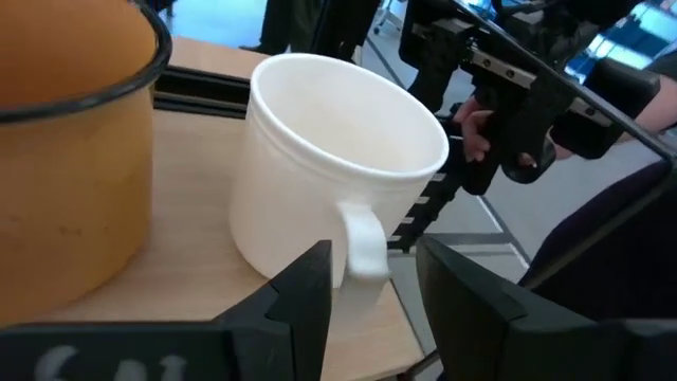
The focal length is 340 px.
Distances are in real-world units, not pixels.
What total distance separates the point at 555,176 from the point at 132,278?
114.69 inches

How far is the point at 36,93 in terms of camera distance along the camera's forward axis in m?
0.145

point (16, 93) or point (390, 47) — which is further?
point (390, 47)

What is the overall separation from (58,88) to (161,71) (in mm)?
81

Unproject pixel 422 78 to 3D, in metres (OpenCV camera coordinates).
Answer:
(0.063, -0.090, 0.268)

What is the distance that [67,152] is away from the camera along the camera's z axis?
0.086 metres

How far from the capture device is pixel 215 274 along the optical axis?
0.165m

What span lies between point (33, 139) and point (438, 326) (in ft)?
0.353

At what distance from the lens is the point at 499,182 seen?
2.244 m

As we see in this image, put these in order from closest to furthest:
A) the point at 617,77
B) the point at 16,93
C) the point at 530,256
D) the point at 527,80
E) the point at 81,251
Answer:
the point at 81,251 → the point at 16,93 → the point at 617,77 → the point at 527,80 → the point at 530,256

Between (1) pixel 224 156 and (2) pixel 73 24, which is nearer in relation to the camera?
(2) pixel 73 24

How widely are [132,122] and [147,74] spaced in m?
0.015

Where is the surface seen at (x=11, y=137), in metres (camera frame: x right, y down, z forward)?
(-0.072, -0.012, 0.074)

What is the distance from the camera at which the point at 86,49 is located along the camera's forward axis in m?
0.133

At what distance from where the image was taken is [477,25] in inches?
9.69

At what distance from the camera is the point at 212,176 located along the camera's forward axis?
211 mm

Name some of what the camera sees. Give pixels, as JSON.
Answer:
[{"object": "small white handled mug", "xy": [336, 181]}]

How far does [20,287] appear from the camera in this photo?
0.354ft
